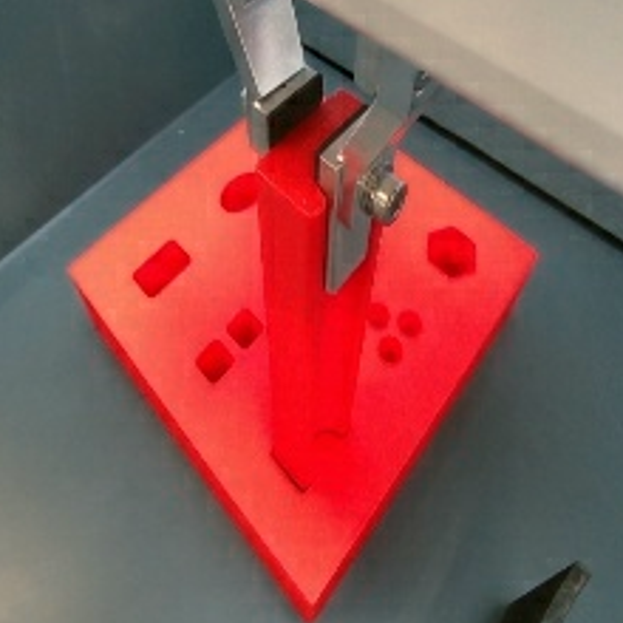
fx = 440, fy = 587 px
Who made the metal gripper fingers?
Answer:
Can't tell from the photo.
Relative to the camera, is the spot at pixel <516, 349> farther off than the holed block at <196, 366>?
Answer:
yes
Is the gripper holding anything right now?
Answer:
Yes, it is holding a tall red peg-like piece between its metal fingers.
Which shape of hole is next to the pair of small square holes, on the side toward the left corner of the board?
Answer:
A rectangular hole is next to the two small square holes.
